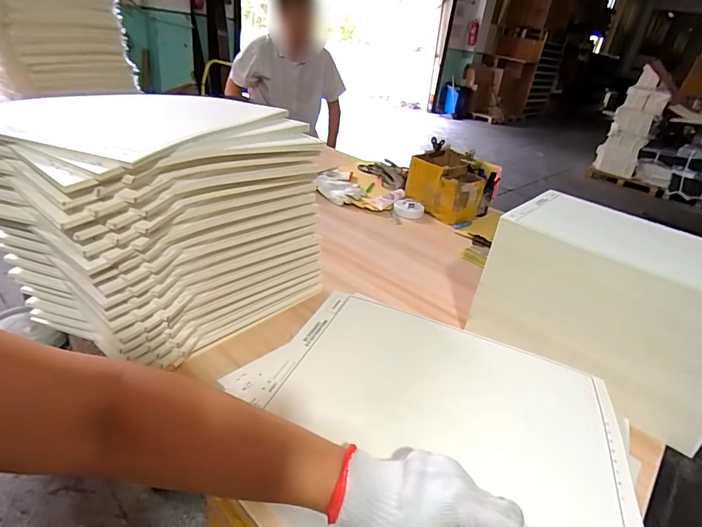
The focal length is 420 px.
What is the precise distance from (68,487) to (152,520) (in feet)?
0.94

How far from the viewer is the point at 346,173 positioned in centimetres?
151.4

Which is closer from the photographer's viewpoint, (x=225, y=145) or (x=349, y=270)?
(x=225, y=145)

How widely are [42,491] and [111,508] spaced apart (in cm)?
22.3

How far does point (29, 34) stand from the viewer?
4.907ft

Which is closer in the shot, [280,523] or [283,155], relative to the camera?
[280,523]

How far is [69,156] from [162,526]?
1.20 m

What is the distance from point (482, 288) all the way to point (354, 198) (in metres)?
0.66

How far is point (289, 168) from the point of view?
672mm

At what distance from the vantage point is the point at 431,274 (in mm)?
1006

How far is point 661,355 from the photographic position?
595mm

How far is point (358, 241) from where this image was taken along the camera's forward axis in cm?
114.9

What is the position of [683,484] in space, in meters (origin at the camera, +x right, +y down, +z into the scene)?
(1.214, 0.803, 1.507)

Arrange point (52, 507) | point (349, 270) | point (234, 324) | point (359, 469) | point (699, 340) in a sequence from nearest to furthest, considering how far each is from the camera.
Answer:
1. point (359, 469)
2. point (699, 340)
3. point (234, 324)
4. point (349, 270)
5. point (52, 507)

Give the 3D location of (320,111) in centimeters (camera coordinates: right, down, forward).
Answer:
(-18.2, -91.5, 256.4)

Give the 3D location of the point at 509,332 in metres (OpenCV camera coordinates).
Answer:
(0.283, 0.122, 0.745)

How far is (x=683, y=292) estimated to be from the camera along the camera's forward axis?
55.4cm

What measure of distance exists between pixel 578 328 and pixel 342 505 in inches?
20.19

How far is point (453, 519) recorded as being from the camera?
0.29 m

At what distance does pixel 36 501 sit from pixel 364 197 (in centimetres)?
132.7

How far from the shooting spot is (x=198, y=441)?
0.32 metres

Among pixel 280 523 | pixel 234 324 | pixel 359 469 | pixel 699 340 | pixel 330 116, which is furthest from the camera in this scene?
pixel 330 116

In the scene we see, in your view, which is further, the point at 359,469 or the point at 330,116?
the point at 330,116
